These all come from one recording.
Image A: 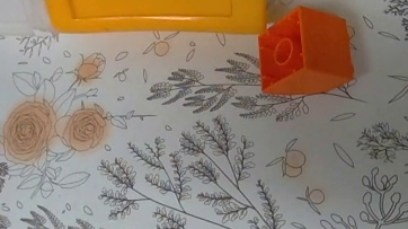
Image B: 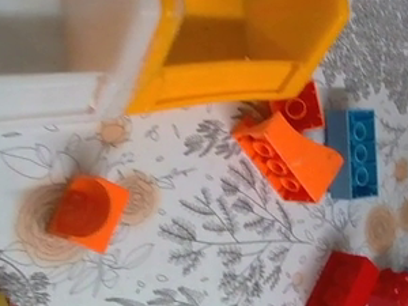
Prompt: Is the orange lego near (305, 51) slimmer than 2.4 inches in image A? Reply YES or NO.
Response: YES

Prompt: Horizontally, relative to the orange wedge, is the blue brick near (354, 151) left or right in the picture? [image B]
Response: Right

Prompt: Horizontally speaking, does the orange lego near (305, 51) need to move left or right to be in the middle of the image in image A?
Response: Left

